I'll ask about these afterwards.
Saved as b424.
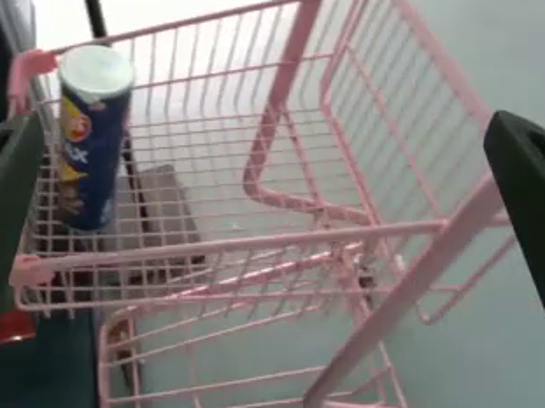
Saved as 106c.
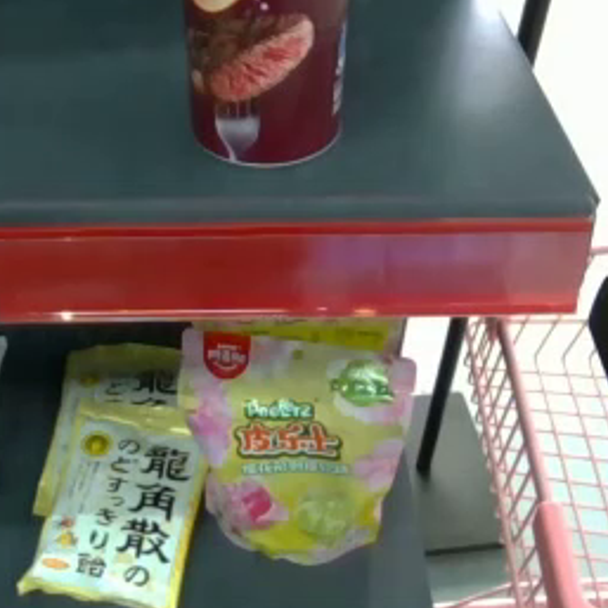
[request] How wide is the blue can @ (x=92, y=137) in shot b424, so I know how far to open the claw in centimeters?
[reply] around 5.5 cm
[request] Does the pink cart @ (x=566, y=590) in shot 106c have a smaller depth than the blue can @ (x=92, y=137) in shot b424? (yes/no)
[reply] yes
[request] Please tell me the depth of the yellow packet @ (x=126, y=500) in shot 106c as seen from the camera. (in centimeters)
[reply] around 66.5 cm
